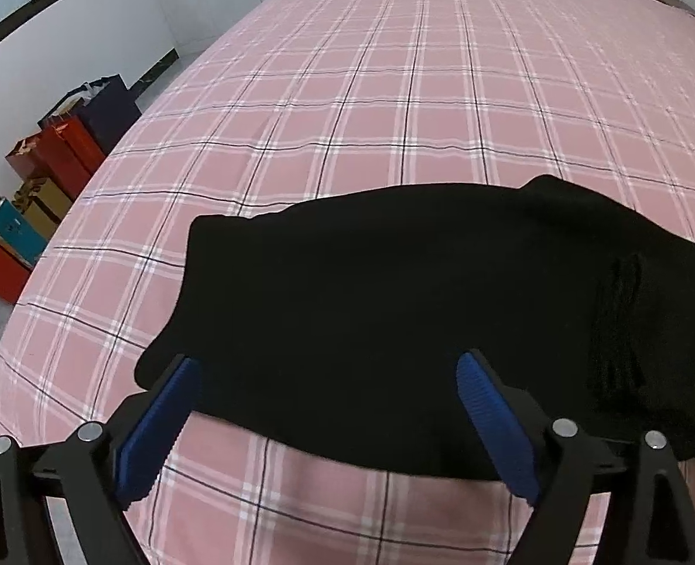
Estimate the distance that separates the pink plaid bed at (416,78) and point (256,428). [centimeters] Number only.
46.6
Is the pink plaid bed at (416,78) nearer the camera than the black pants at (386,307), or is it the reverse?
black pants
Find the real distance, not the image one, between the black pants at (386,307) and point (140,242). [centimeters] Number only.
28.0
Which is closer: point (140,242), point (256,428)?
point (256,428)
